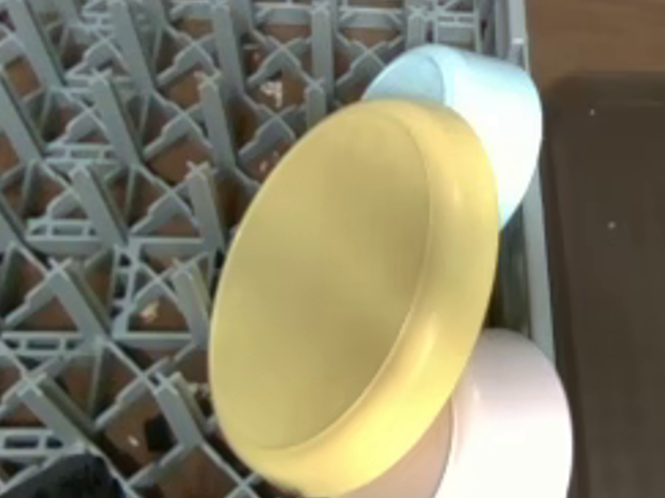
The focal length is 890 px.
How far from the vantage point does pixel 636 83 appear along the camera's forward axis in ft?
1.852

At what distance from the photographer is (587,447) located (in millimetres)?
460

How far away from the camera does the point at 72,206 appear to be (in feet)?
1.715

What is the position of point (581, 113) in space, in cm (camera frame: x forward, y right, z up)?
(55.7, 16.1, 8.8)

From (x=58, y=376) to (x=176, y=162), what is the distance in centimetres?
13.6

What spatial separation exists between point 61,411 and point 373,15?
11.86 inches

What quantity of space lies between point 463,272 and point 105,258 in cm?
24.5

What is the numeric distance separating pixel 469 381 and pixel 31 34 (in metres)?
0.322

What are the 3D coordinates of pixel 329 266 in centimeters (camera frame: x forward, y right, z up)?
(38.7, 0.0, -0.7)

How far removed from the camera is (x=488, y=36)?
1.820 ft

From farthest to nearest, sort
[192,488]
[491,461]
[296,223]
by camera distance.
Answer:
[192,488] > [296,223] > [491,461]

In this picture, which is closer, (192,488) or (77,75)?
(192,488)

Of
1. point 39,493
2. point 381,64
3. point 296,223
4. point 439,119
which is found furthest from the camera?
point 381,64

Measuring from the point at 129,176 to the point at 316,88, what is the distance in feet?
0.380

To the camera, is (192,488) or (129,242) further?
(129,242)

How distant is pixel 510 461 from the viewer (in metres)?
0.347

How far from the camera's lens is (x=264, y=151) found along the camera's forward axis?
544mm

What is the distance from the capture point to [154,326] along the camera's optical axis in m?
0.500

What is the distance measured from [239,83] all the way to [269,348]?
0.673 ft

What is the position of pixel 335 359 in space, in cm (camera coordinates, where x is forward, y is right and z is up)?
(36.3, 0.3, -4.4)

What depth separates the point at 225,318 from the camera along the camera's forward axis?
17.38 inches

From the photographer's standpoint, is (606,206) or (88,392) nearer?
(88,392)

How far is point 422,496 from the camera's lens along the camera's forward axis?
0.348 metres
